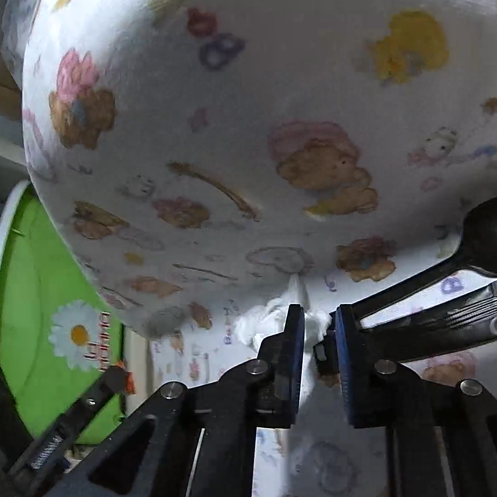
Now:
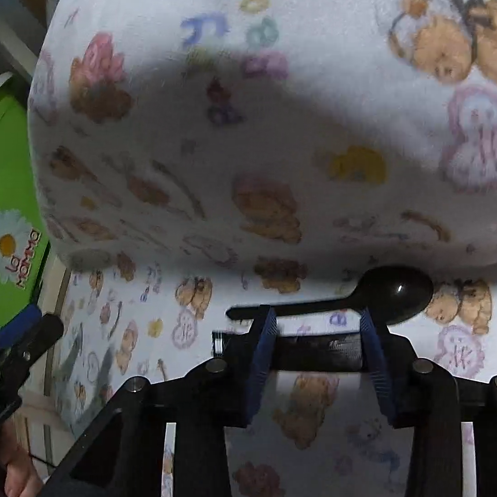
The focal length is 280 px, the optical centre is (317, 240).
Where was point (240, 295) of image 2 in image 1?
[330, 299]
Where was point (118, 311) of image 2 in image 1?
[206, 363]
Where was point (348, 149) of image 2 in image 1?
[388, 24]
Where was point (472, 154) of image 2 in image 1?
out of view
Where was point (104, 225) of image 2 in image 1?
[161, 277]
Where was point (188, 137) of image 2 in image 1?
[191, 105]
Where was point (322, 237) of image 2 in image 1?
[402, 187]
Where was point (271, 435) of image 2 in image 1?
hidden
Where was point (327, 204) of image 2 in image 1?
[394, 127]
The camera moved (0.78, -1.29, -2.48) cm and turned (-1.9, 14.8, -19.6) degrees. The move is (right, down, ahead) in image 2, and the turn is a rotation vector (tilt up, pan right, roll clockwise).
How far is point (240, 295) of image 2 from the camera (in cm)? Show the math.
Same point in image 1: (330, 299)
Lens distortion: small
Without the rotation = (330, 299) rotated by (1.9, -14.8, 19.6) degrees = (239, 280)
Parallax in y = 280 − 295 = -15 px
Pixels from centre = 280 − 240 = 40 px
Depth = (focal length × move down − pixels from centre × move ahead) ÷ parallax = (280 × (-1.29) − 40 × (-2.48)) ÷ (-15) = (-361.2 − (-99.2)) ÷ (-15) = -262 ÷ (-15) = 17.5 cm
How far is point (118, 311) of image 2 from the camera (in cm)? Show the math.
Same point in image 1: (206, 363)
Lens distortion: too large to triangulate
Depth ≈ 20.7 cm
